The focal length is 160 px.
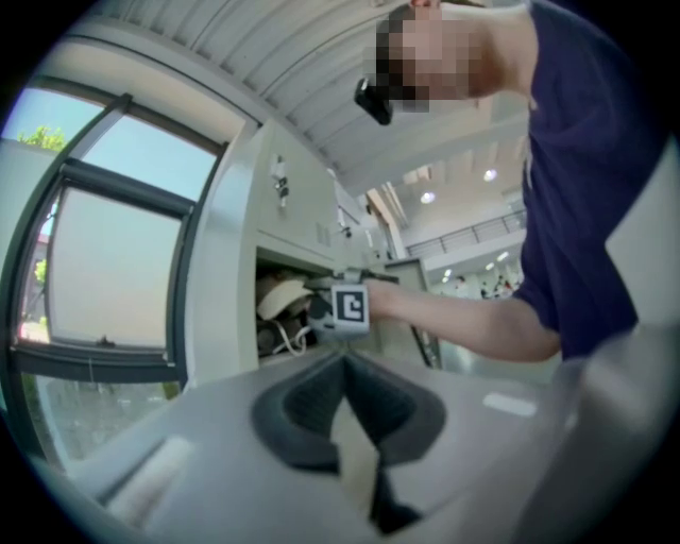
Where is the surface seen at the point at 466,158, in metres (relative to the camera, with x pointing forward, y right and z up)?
(3.625, 3.964, 3.563)

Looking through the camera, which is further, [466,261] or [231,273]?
[466,261]

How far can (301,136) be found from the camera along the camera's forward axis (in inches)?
47.98

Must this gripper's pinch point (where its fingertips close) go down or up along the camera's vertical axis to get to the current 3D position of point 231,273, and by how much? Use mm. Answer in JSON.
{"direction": "up", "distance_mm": 51}

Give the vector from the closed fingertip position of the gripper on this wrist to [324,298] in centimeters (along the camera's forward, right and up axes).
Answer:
(19.5, -3.9, 0.3)

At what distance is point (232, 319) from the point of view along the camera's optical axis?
21.0 centimetres

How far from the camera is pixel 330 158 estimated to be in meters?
1.585

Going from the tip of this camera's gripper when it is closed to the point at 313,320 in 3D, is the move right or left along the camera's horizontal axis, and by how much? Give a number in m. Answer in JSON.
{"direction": "left", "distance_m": 0.051}

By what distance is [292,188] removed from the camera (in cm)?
39.2

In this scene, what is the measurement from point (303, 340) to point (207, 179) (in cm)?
115.1

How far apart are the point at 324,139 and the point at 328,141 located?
0.050 metres

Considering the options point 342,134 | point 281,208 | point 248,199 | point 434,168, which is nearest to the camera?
point 248,199

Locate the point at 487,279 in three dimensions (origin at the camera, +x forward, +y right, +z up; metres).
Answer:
(5.053, 5.803, -0.322)

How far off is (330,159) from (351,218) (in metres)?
1.379

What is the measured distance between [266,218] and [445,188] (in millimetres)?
7214

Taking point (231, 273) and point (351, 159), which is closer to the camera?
point (231, 273)

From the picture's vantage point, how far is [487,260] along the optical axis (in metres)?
4.873

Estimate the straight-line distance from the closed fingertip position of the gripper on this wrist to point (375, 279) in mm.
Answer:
165

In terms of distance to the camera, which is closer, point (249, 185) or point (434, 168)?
point (249, 185)

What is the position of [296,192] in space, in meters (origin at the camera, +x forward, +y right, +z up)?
(0.405, -0.120, 0.217)

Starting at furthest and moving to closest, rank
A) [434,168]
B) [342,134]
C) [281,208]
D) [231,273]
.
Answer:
[434,168] → [342,134] → [281,208] → [231,273]

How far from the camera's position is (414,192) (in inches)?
207.53

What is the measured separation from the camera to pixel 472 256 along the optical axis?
4.804m

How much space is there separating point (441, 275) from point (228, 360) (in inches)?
283.90

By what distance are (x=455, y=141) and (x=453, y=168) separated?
4.382 m

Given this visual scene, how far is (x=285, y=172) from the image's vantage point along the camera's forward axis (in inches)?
15.04

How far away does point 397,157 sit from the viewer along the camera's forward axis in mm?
1422
